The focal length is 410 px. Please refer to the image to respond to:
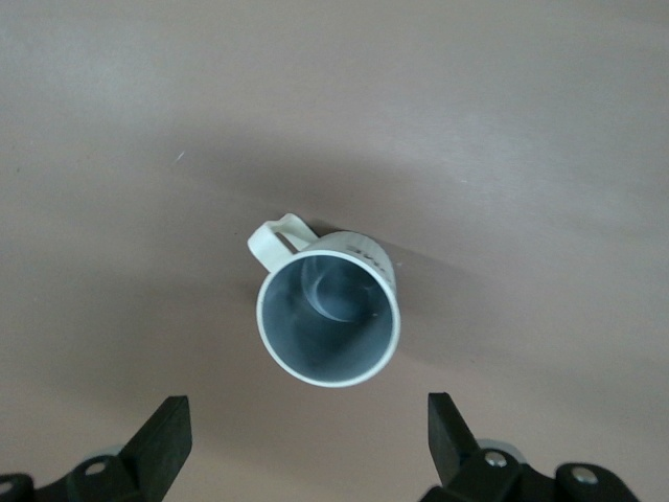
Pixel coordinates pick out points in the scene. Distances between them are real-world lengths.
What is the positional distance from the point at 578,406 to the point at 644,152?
0.647ft

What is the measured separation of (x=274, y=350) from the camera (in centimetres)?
23.8

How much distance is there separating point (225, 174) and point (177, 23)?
0.118 metres

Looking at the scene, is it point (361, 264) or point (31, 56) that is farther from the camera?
point (31, 56)

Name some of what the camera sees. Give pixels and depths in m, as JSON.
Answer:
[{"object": "cup", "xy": [328, 318], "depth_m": 0.326}]

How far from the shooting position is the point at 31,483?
10.5cm

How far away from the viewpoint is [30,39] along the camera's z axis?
32.6cm

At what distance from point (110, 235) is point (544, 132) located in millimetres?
357

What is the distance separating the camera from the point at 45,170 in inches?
13.66

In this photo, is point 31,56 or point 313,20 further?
point 31,56

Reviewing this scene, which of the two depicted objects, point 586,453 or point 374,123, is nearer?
point 374,123

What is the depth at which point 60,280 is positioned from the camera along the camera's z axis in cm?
36.7

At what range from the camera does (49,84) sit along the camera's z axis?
1.085 ft

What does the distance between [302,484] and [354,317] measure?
176 mm

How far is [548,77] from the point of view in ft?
0.907

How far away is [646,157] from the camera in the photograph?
0.909 ft

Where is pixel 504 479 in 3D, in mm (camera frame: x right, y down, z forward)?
(40, 54, 96)

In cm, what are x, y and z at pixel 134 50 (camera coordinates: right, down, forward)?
(-16.0, -15.9, 31.5)
